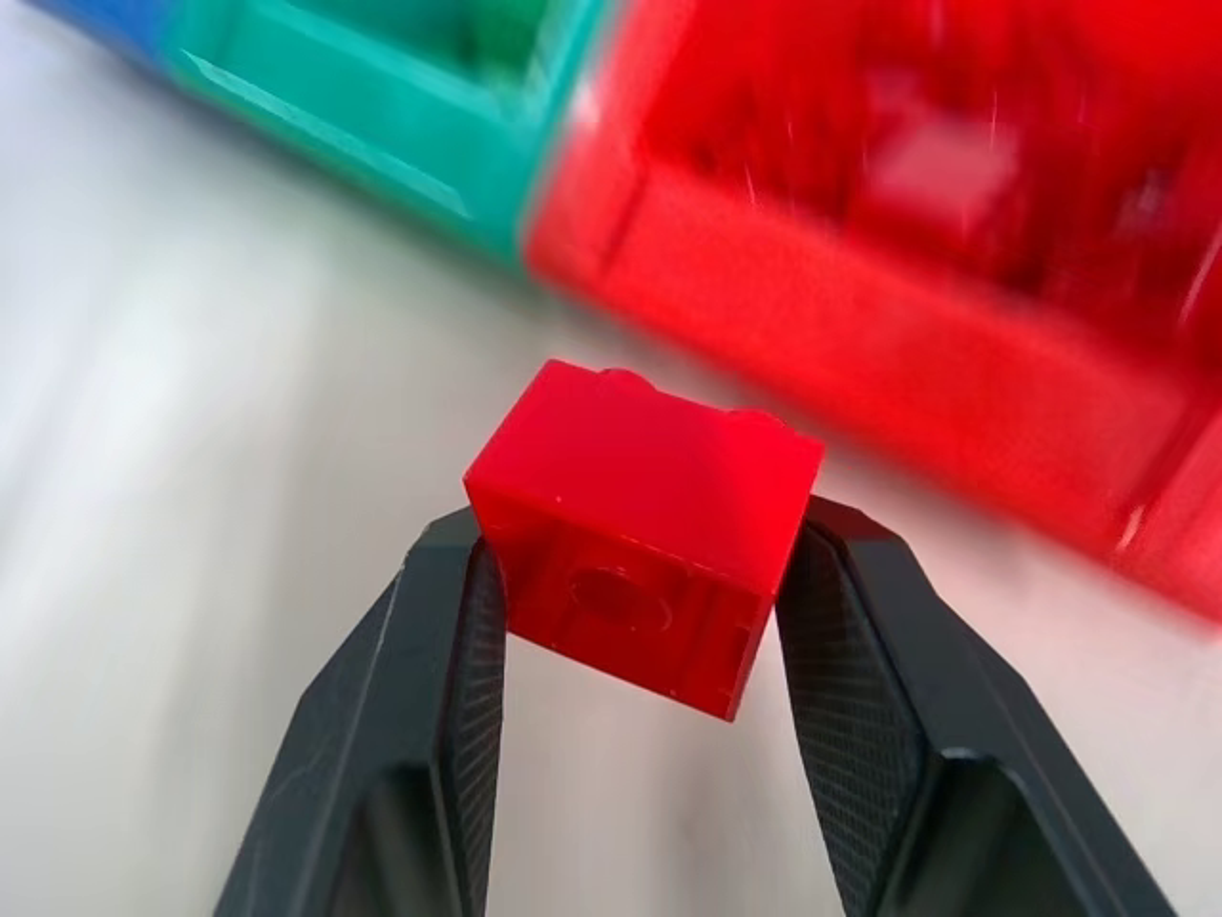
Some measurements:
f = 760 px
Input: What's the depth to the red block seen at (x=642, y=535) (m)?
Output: about 0.076 m
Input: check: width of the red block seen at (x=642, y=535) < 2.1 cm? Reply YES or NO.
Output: NO
